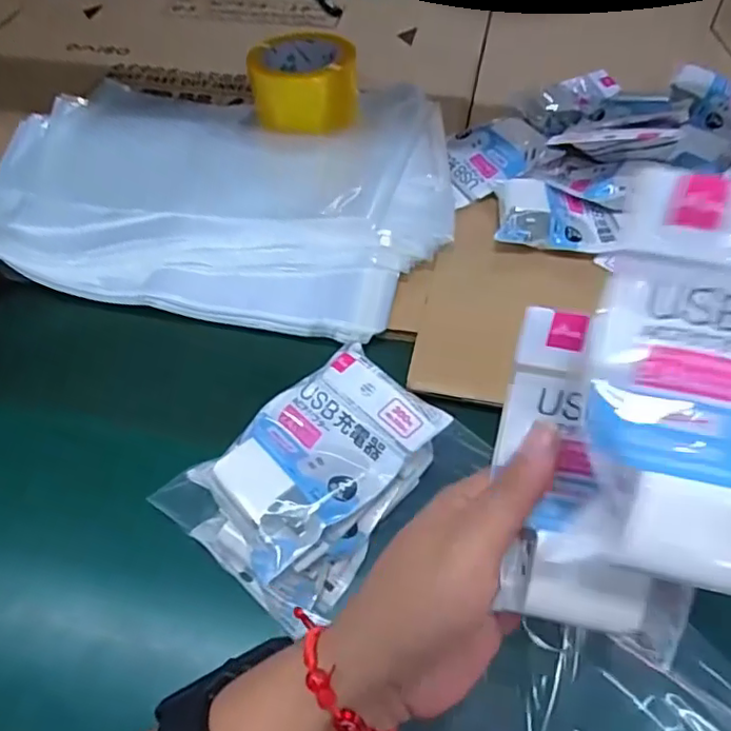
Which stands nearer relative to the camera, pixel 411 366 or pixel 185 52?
pixel 411 366

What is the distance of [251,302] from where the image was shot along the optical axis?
47.2cm

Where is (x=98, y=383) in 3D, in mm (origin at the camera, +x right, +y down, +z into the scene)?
(-298, 21, 675)

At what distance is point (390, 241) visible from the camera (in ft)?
1.59

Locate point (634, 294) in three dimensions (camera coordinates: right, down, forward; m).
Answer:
(0.083, -0.022, 0.187)

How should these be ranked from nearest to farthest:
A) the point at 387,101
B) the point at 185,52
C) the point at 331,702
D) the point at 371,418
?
the point at 331,702
the point at 371,418
the point at 387,101
the point at 185,52

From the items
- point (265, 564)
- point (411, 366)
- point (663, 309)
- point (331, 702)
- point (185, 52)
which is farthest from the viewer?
point (185, 52)

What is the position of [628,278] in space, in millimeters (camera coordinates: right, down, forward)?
(81, -27, 187)

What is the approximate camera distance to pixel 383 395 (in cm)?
37.5

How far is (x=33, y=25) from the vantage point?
75.6cm

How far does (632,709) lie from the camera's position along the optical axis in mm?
326

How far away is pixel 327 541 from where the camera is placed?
0.35m

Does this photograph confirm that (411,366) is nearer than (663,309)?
No

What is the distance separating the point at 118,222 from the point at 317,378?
255mm

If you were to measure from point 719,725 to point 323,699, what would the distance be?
0.791ft

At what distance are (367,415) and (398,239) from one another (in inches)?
7.04

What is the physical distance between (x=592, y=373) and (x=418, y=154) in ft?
1.31

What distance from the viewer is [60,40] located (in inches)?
29.13

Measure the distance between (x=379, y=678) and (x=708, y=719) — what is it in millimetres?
220

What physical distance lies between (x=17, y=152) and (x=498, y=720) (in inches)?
24.44

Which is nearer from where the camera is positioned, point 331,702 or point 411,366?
point 331,702

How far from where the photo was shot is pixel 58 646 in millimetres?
1116

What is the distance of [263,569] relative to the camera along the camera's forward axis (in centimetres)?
33.3
